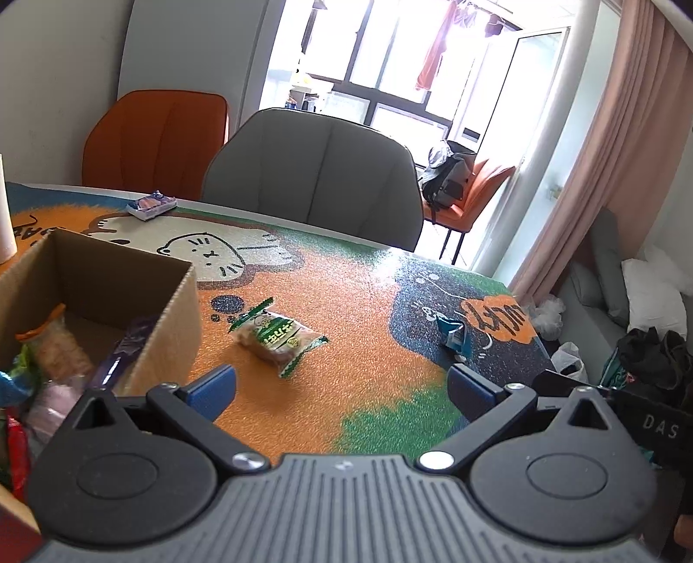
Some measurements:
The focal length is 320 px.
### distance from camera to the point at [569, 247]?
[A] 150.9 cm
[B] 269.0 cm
[A] 150.9 cm

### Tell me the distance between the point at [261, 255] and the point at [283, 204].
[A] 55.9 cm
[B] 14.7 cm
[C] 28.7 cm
[C] 28.7 cm

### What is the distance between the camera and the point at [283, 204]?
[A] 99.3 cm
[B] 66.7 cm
[B] 66.7 cm

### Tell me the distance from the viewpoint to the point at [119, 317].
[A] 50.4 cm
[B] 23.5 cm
[B] 23.5 cm

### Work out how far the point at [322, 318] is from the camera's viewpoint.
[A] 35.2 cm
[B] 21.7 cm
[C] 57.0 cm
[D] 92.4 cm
[A] 35.2 cm

